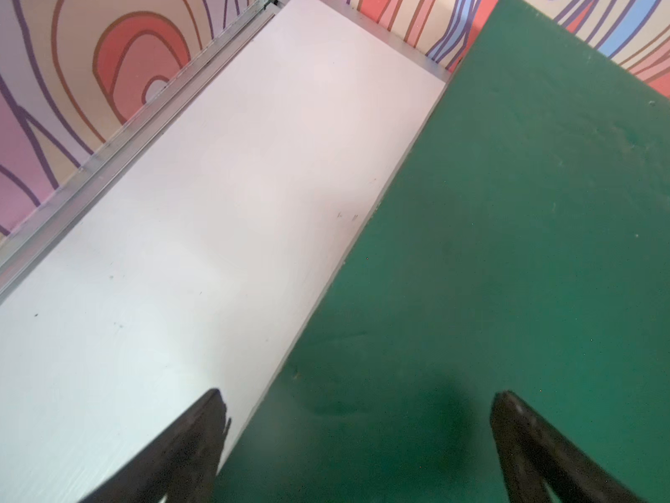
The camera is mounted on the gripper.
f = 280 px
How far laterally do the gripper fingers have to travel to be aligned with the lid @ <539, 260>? 78 millimeters to the right
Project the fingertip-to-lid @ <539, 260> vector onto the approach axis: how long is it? 42 millimeters
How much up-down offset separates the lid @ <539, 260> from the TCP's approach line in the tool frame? 29 millimeters up
